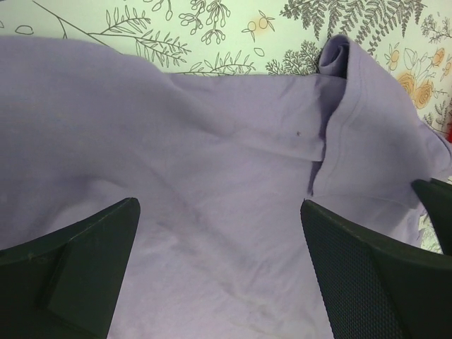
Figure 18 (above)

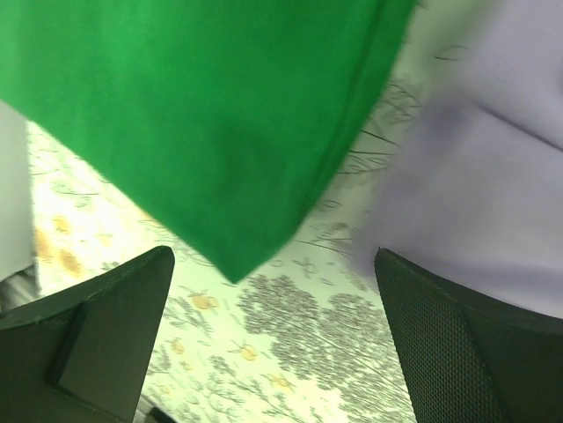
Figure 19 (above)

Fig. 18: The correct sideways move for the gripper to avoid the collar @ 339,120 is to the left.
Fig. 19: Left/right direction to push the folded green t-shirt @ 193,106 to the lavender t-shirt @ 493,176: right.
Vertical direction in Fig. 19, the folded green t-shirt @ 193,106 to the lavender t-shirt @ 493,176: down.
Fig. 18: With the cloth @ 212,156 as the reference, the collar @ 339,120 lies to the right in the picture.
